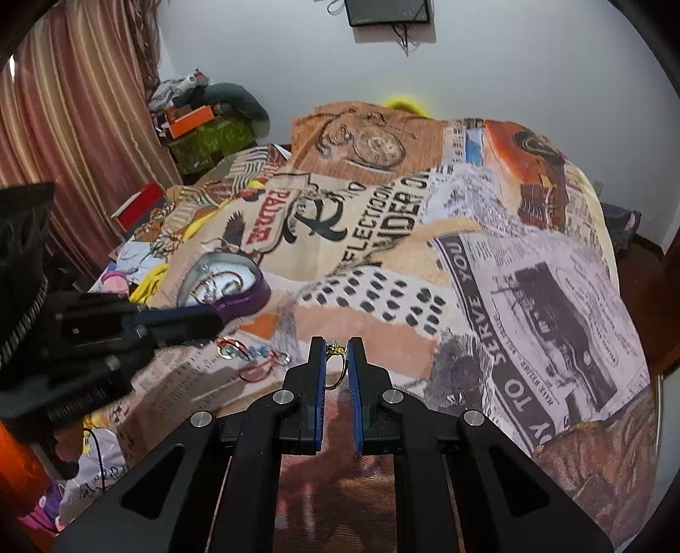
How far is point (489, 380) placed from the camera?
0.511 feet

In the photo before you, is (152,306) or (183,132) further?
(183,132)

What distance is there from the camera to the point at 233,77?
1.307 m

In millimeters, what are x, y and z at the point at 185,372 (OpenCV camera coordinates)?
(-122, 76, 185)

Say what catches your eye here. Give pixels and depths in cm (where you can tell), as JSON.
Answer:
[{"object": "blanket", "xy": [468, 276], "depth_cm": 21.5}, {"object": "red beaded bracelet", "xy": [255, 360]}, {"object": "heart tin", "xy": [251, 297], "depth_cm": 26.3}]

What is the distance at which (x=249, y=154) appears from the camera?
1043 mm

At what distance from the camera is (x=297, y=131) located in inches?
24.01

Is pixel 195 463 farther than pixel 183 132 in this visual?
No

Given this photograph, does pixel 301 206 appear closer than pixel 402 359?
No

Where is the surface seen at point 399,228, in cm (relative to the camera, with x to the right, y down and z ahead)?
(8.2, -6.4, 30.5)

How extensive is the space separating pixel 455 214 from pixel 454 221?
26mm

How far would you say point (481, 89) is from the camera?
0.875 meters

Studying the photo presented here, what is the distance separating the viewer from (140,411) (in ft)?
0.597

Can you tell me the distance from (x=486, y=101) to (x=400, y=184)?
1144 mm

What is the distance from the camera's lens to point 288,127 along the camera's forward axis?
153.2 cm

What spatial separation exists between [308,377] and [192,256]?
32.0cm

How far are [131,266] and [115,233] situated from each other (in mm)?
996

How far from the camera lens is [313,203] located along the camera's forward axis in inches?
14.83
